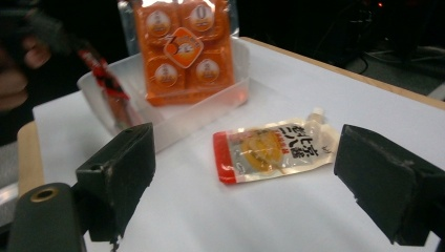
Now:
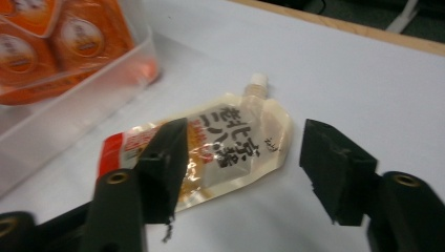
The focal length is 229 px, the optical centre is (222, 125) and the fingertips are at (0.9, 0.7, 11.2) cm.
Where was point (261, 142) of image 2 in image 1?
[319, 148]
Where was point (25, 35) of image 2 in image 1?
[176, 65]
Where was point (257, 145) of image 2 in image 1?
[316, 150]
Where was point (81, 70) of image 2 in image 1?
[198, 90]
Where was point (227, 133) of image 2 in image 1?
[297, 139]
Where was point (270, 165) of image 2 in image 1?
[325, 160]
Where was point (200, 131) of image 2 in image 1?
[280, 136]
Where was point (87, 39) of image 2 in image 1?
[210, 72]
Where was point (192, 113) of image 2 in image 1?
[272, 126]
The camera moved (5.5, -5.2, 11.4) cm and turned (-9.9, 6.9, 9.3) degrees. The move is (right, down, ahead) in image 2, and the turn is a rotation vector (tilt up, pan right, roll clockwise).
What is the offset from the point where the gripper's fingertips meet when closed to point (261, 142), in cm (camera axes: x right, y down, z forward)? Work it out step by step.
In image 1: (319, 148)
Lens distortion: small
Corrected for the turn = (319, 148) rotated by (9.9, -6.9, -9.3) degrees = (287, 95)
Disparity in y = 95 - 142 = -47 px
Pixels from centre = 95 - 125 = -30 px
Depth = (focal length · move down - pixels from centre · move ahead) / disparity = (229 · (-5.2) - (-30) · 11.4) / (-47) = (-1190.8 - (-342)) / (-47) = -848.8 / (-47) = 18.1 cm
Right of the camera = (x - centre x) · depth / focal length = (261 - 222) · 18.1 / 229 = 3.1 cm
Down from the camera = (y - centre y) · depth / focal length = (142 - 125) · 18.1 / 229 = 1.3 cm
Offset = (right, down, depth) - fingertips = (3.1, 1.3, 18.1) - (0.9, 0.7, 11.2) = (2.2, 0.6, 6.9) cm
Between the fingers? no
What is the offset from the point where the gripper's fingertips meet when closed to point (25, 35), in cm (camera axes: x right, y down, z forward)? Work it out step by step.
In image 1: (176, 65)
Lens distortion: small
Corrected for the turn = (176, 65) rotated by (9.9, -6.9, -9.3) degrees = (129, 29)
Disparity in x = 129 - 25 = 104 px
Pixels from centre = 129 - 222 = -93 px
Depth = (focal length · move right - pixels from centre · move ahead) / disparity = (229 · 5.5 - (-93) · 11.4) / 104 = (1259.5 - (-1060.2)) / 104 = 2319.7 / 104 = 22.3 cm
Right of the camera ≈ -19.3 cm
Down from the camera ≈ -8.9 cm
Offset = (right, down, depth) - fingertips = (-19.3, -8.9, 22.3) - (0.9, 0.7, 11.2) = (-20.2, -9.6, 11.1) cm
Between the fingers? no
